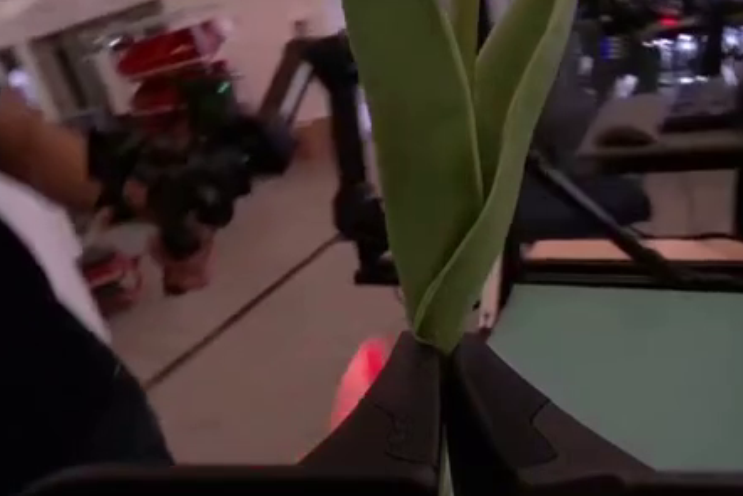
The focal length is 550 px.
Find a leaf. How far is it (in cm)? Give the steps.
Location: (412, 78)
Edge pixels: (376, 138), (473, 119)
Apparent span = sqrt((473 - 376)^2 + (138 - 119)^2) = 99 px
Real span: about 1.8 cm
Depth = focal length * real span / apparent span = 550 * 1.8 / 99 = 10.0 cm
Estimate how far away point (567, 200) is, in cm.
75.2
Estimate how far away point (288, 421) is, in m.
2.074
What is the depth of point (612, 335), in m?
0.678
